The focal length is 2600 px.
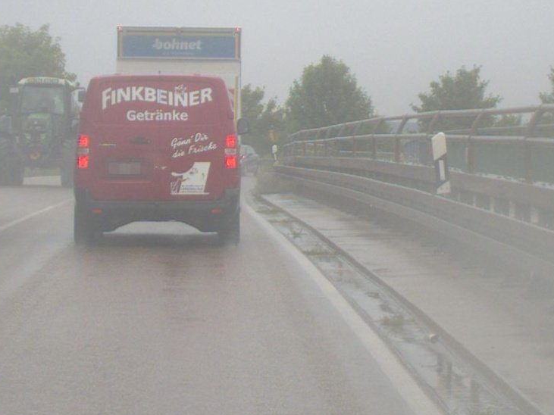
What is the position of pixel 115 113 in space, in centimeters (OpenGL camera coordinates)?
(-173, 99, -2779)

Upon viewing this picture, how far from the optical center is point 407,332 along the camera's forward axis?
16.8 metres

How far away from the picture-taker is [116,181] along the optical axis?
91.2 ft

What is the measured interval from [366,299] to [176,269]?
8.53m

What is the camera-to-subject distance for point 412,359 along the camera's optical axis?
1492cm

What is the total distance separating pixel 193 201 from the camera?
27794 mm

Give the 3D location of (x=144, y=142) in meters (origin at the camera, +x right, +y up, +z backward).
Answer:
(-1.42, 0.69, -27.74)

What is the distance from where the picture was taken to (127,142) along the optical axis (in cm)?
2775

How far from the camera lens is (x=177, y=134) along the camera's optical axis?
27.8m

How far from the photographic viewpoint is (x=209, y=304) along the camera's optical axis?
2781cm

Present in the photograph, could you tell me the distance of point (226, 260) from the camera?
27.8m

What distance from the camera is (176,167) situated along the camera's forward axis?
27780 millimetres

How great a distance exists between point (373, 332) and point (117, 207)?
11.6 meters

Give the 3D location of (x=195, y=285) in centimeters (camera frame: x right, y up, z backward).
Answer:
(-87, -84, -2783)
